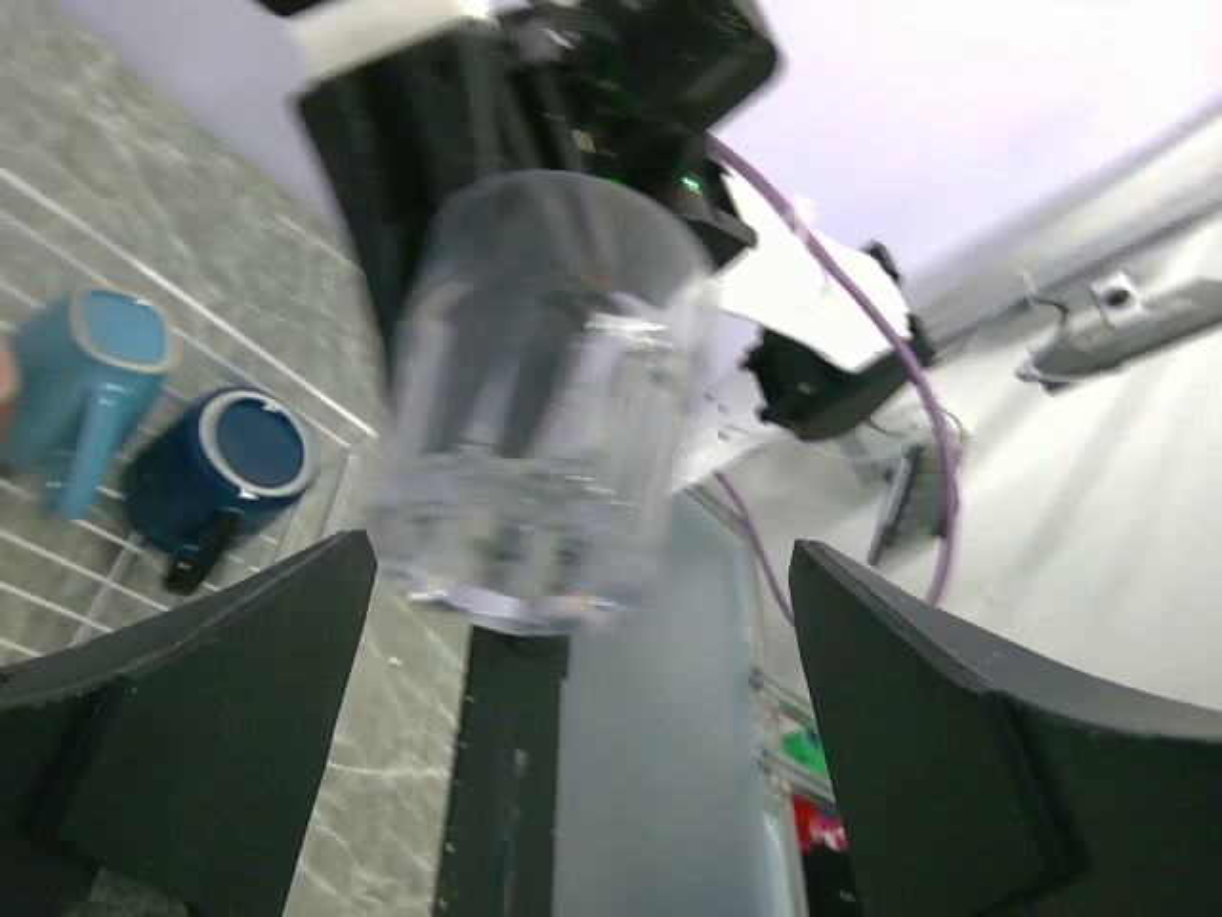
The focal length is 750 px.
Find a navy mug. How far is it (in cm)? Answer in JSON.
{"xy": [231, 467], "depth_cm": 42.7}
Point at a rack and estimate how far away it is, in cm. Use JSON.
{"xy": [83, 577], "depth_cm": 46.1}
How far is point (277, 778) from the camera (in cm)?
10.8
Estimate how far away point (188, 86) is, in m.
0.703
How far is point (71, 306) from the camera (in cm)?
37.3
